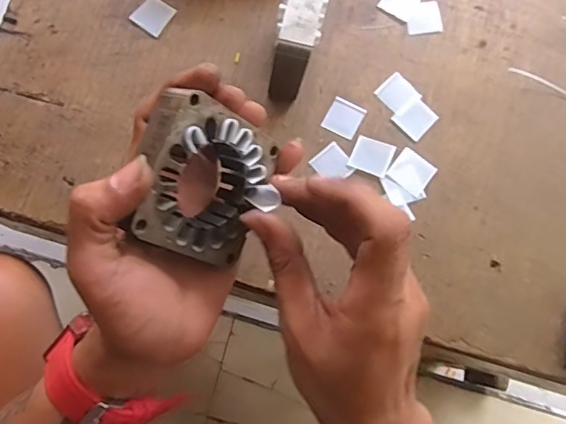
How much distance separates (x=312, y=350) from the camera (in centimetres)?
26.3

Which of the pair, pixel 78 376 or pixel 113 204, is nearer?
pixel 113 204

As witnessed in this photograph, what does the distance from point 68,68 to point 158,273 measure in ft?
0.716

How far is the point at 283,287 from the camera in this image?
0.881ft

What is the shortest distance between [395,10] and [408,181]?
5.55 inches

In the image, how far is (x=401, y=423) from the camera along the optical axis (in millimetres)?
281

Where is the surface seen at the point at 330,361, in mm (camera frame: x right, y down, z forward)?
(21, 70, 259)

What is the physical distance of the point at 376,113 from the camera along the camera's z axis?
40.0cm

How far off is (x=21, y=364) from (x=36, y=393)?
0.275 feet

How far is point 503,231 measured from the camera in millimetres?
389

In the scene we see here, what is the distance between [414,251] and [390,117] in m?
0.101

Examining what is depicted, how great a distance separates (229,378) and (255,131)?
609 millimetres

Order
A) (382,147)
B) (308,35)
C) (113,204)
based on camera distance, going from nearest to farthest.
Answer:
(113,204), (308,35), (382,147)

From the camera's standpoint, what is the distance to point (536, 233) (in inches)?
15.38

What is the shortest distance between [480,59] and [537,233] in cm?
13.7

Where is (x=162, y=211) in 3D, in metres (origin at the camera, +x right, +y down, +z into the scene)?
(-0.058, -0.001, 0.244)

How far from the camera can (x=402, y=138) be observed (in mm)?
397

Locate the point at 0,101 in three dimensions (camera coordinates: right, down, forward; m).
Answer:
(-0.216, -0.085, 0.374)

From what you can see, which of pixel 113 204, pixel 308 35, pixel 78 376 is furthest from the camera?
pixel 308 35

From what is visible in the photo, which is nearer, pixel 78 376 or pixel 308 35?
pixel 78 376

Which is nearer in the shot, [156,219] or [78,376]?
[156,219]

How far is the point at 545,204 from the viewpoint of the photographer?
39.6 centimetres

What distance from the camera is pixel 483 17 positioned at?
0.424 metres
